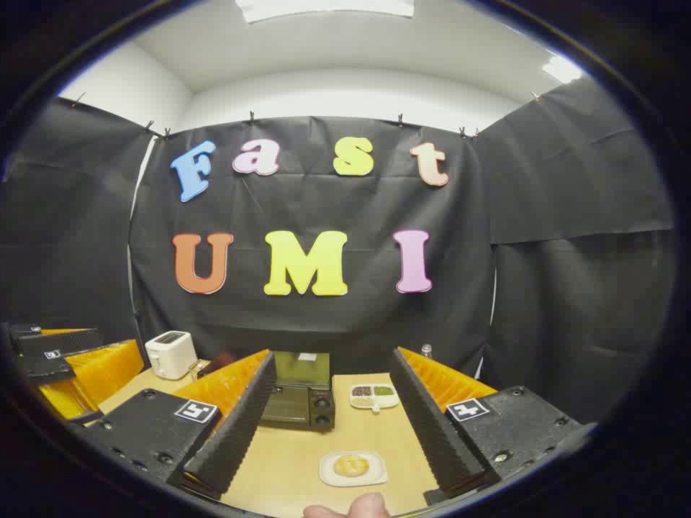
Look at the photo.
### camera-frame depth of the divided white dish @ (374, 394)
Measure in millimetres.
Its depth is about 634 millimetres.

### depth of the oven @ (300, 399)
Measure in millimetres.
Its depth is about 434 millimetres.

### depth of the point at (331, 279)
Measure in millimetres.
Its depth is about 963 millimetres.

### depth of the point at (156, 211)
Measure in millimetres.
Its depth is about 761 millimetres.

